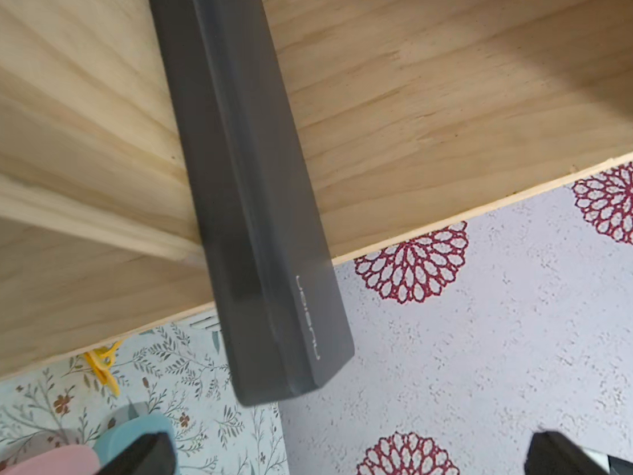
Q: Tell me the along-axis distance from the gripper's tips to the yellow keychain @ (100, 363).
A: 171 millimetres.
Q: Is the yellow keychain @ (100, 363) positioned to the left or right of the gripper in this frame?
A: Left.
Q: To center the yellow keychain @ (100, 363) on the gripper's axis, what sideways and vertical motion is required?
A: Left: 210 millimetres, down: 139 millimetres.
